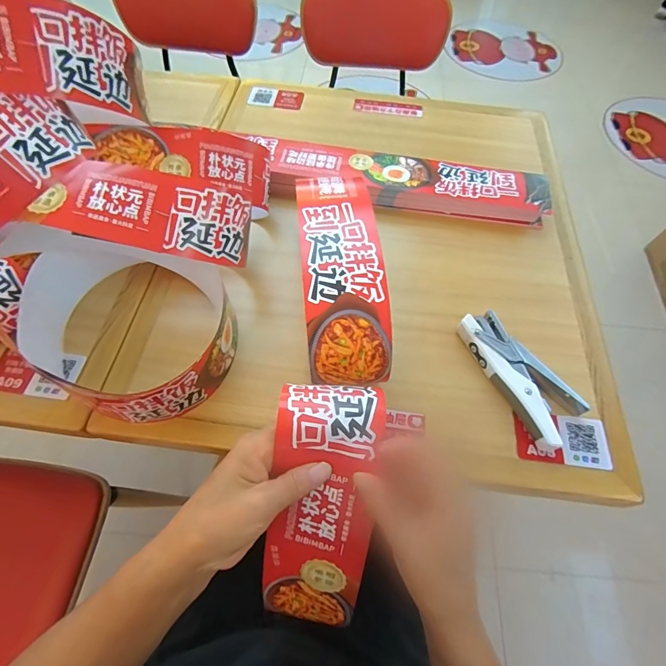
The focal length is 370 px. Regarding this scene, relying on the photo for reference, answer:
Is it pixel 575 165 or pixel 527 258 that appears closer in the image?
pixel 527 258

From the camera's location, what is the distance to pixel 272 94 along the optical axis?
706mm

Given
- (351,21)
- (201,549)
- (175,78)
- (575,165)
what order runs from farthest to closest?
1. (575,165)
2. (351,21)
3. (175,78)
4. (201,549)

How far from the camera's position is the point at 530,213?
1.823 ft

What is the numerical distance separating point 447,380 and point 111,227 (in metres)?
0.393

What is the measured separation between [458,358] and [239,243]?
11.62 inches

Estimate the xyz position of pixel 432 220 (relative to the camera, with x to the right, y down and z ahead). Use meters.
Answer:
(0.151, -0.171, 0.564)

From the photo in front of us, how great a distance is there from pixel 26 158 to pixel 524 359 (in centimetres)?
53.7

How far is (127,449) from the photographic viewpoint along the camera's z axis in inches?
43.15

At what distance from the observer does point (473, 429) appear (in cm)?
41.8

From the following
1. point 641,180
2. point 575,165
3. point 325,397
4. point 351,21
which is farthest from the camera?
point 575,165

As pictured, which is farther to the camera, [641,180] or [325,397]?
[641,180]

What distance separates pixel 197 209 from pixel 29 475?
62.1cm

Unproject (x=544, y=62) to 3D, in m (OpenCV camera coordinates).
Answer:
(1.230, -1.571, 2.156)

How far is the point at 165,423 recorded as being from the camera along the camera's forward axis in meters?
0.410

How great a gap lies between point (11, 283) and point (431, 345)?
48.8cm

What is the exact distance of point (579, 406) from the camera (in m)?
0.422

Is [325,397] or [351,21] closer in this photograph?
[325,397]

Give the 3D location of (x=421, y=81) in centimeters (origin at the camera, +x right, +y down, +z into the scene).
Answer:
(42.3, -120.2, 177.2)

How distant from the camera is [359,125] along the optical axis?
67.9cm

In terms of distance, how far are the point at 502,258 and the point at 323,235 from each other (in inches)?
11.90

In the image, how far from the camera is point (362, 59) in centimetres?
102.3

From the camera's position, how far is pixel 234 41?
39.69 inches
